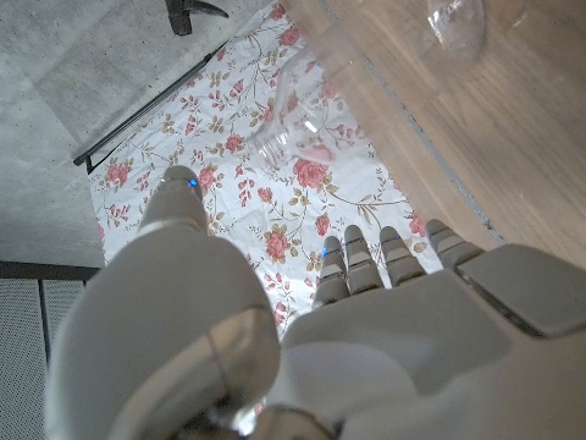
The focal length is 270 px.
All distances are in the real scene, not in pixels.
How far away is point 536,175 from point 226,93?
79.6 centimetres

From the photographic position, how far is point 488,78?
14.9 centimetres

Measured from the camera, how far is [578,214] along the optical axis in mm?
135

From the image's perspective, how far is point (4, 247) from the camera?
49.78 inches

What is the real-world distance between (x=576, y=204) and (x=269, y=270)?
0.553 m

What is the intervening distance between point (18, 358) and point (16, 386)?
10.1 centimetres

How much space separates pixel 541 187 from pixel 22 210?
5.132 ft

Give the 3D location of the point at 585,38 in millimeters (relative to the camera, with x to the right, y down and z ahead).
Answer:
(107, -61, 94)

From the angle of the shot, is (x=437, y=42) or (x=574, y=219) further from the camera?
(x=437, y=42)

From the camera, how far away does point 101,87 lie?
2.932ft

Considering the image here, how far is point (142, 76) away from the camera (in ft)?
2.983

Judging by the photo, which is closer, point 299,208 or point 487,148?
point 487,148

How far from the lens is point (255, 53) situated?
788 mm

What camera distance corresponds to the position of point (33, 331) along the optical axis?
48.85 inches

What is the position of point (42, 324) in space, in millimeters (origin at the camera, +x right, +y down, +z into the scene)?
(-1109, 429, 1280)

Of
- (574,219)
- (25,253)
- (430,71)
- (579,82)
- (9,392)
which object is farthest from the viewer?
(25,253)

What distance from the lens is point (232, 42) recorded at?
32.60 inches

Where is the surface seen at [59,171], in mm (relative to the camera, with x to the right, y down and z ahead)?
(-858, -162, 1073)

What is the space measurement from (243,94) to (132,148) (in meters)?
0.427

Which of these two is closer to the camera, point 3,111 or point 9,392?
point 3,111

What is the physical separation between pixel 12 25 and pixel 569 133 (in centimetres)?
106.4

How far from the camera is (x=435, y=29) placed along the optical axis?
17.6cm

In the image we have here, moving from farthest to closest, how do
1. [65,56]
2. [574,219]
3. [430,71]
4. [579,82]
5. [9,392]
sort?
[9,392]
[65,56]
[430,71]
[574,219]
[579,82]
